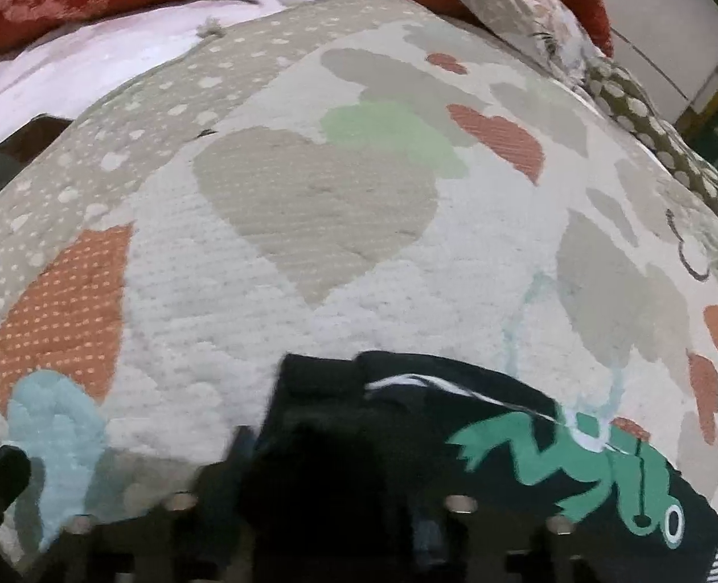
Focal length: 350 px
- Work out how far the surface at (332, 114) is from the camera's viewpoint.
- Looks like 21.0 centimeters.
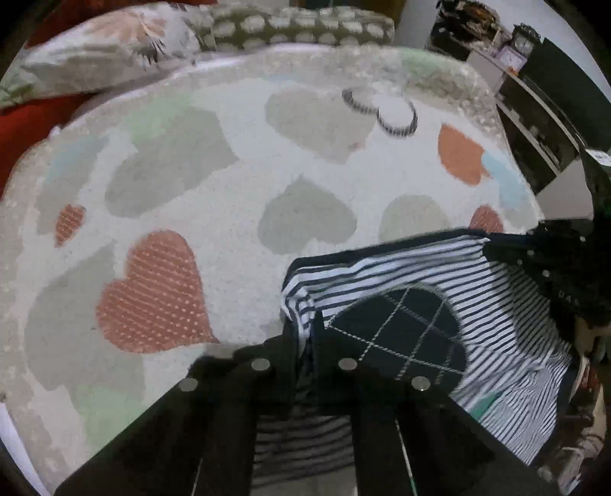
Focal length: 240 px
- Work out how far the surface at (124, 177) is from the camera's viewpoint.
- Looks like 15.6 centimeters.
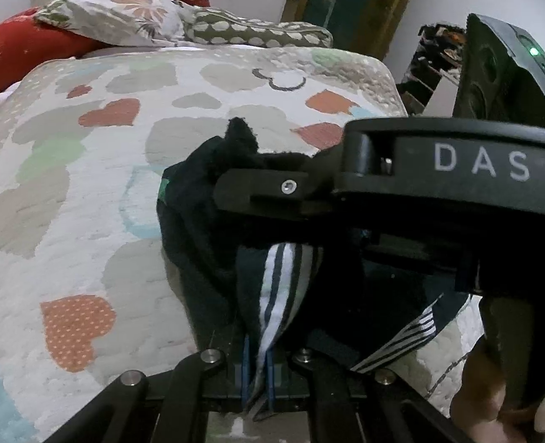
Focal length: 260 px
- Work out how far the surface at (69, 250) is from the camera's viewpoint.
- Looks like 15.4 centimeters.
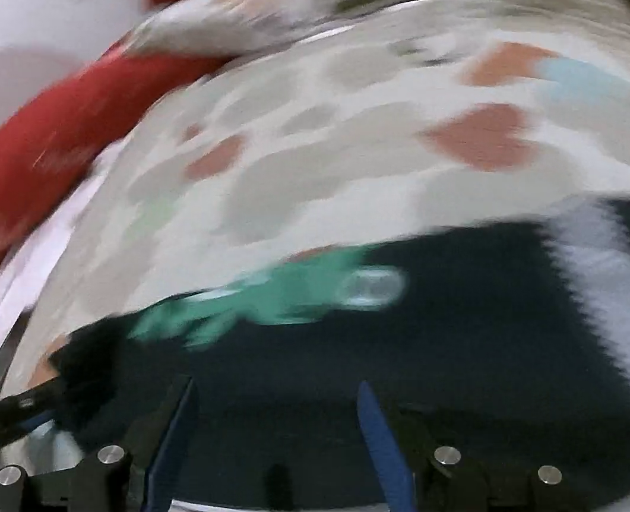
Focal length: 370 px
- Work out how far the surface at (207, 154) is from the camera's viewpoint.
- Looks like 44.0 centimeters.
